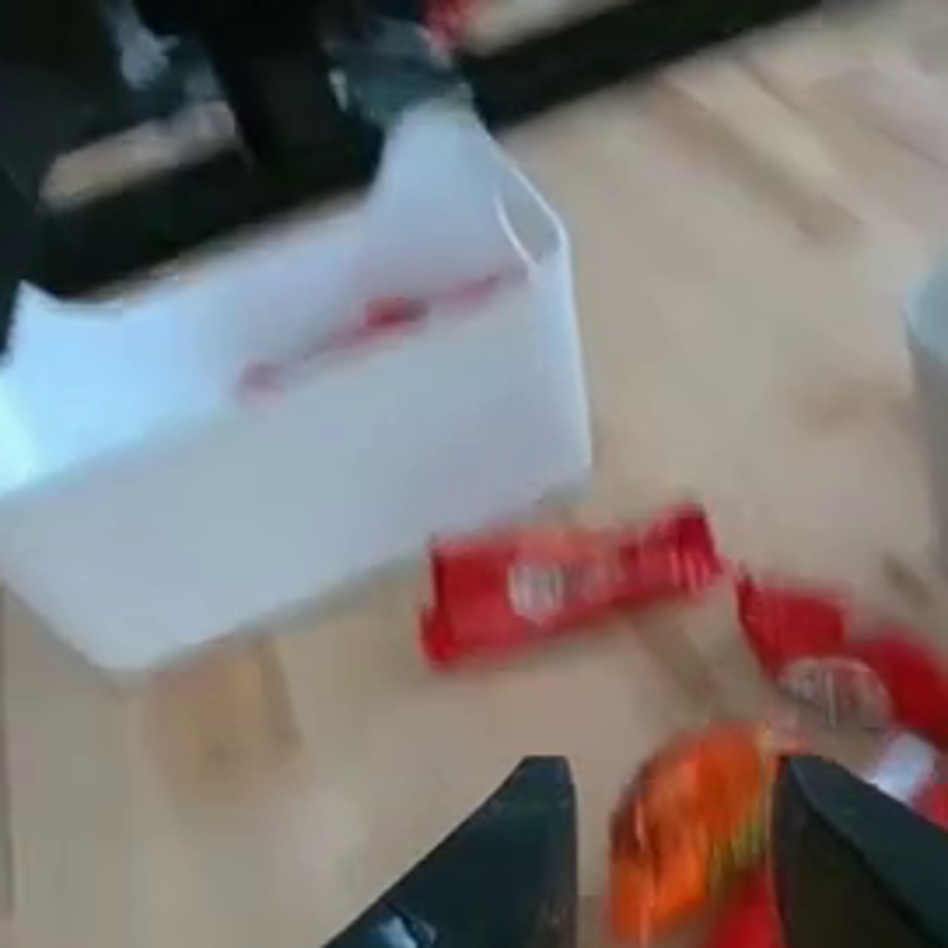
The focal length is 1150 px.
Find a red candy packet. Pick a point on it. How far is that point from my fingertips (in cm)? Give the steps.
Where the fingertips would meet: at (705, 816), depth ≈ 10.9 cm
Red candy packet: at (533, 582), depth ≈ 32.7 cm
Forward = object depth − fingertip depth = 32.7 − 10.9 = 21.8 cm
Right of the fingertips ≈ -2.8 cm
Down from the fingertips ≈ -3.0 cm
Distance = √(forward² + right² + down²) = √(21.8² + (-2.8)² + (-3.0)²) = 22.2 cm
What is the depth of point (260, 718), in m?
0.334
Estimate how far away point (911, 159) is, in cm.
47.2
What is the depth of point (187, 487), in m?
0.309
